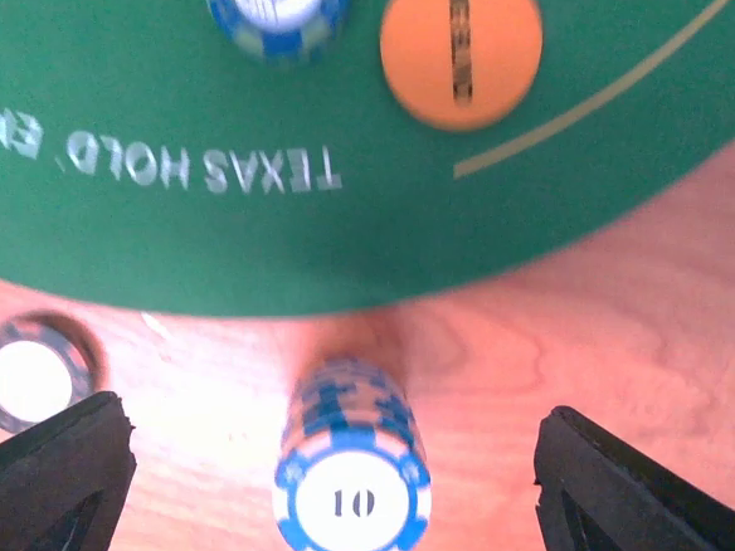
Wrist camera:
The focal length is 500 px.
After a quarter turn clockwise, is the orange disc at x=462, y=22 below or above the chip at x=280, y=4?

Below

Seen from the camera, does reaching the chip at x=280, y=4 from its right put the hand between the orange disc at x=462, y=22 and the chip at x=280, y=4?

Yes

